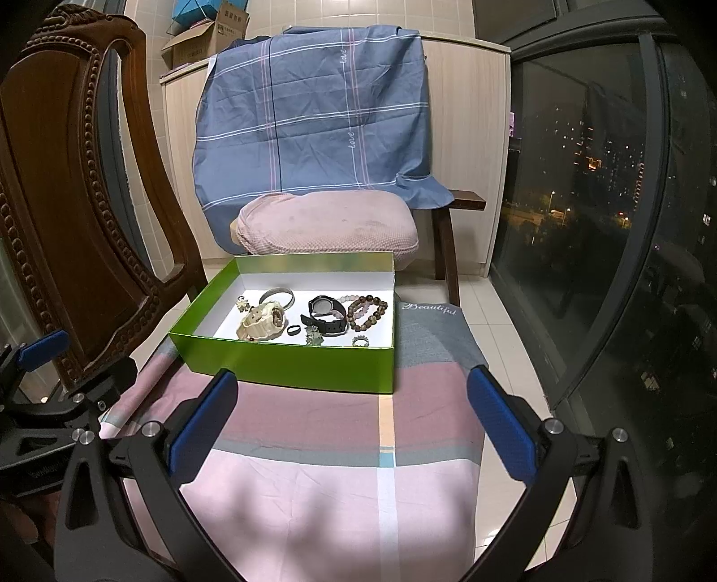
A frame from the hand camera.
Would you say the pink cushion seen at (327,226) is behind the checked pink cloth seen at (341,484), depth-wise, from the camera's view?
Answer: yes
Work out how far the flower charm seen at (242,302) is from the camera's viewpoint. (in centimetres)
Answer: Its depth is about 43 centimetres.
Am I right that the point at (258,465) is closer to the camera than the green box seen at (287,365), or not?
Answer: yes
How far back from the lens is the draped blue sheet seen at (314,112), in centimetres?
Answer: About 88 centimetres from the camera.
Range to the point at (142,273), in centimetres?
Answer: Around 30 centimetres.
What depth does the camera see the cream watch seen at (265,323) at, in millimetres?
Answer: It's 359 millimetres away.
